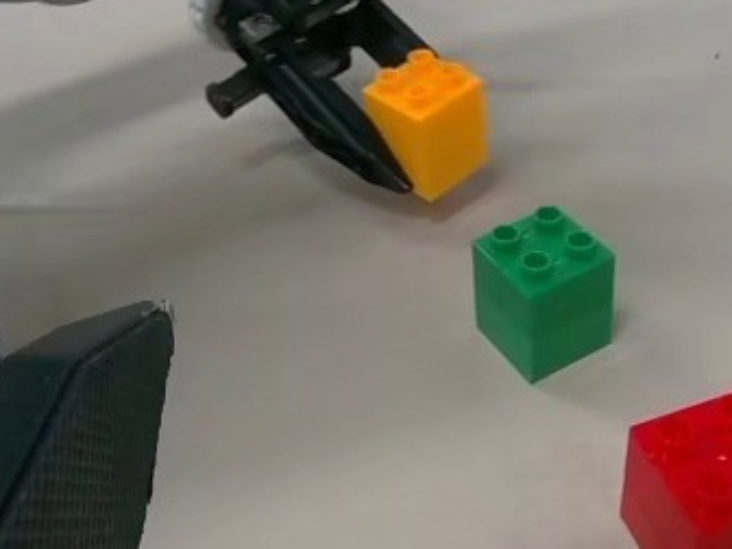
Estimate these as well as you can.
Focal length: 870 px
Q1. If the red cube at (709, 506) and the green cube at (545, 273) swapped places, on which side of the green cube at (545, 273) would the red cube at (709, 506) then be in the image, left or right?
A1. Left.

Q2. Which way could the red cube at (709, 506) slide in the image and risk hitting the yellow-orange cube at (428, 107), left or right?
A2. Left.

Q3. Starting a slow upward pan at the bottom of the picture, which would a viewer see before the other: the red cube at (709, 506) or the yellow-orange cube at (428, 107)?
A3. The red cube.

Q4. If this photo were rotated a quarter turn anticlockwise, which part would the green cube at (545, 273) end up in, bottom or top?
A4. Top.

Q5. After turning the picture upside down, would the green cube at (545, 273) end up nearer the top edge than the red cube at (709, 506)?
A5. No.

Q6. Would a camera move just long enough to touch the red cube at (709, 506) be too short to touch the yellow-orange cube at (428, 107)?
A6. Yes.

